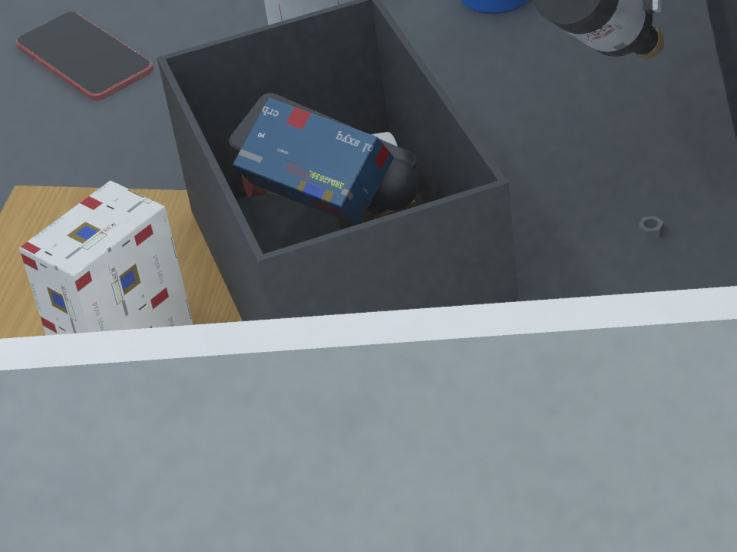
Q: The surface at (x=400, y=22) — depth?
Options: 6.2 ft | 9.8 ft
A: 6.2 ft
Q: The bottle at (x=606, y=25) — depth?
Options: 3.3 ft | 4.8 ft
A: 4.8 ft
Q: The box at (x=107, y=267) — depth?
Options: 8.6 ft | 4.6 ft
A: 4.6 ft
Q: The surface at (x=594, y=282) — depth?
Options: 10.1 ft | 2.6 ft | 5.1 ft
A: 5.1 ft
Q: The ball at (x=397, y=186) — depth?
Options: 10.2 ft | 4.9 ft | 21.4 ft | 45.0 ft
A: 4.9 ft
